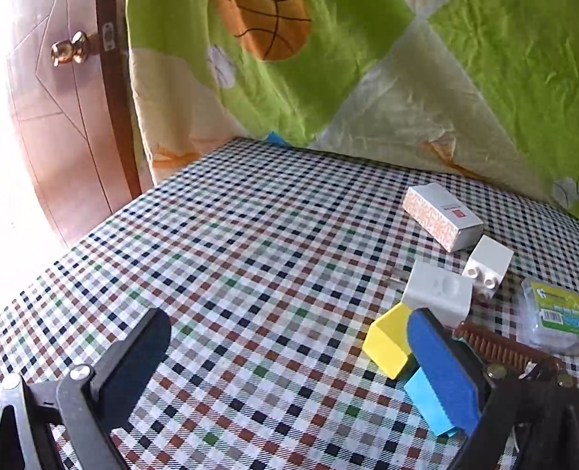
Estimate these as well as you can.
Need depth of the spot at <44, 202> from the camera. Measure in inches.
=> 30.4 inches
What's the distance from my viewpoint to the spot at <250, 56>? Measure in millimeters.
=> 303 millimeters
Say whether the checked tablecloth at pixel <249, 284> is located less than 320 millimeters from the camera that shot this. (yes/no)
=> yes
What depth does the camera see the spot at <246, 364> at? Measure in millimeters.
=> 151 millimeters
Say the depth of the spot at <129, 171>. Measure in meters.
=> 0.496 meters
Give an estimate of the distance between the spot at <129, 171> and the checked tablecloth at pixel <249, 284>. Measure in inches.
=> 17.4 inches
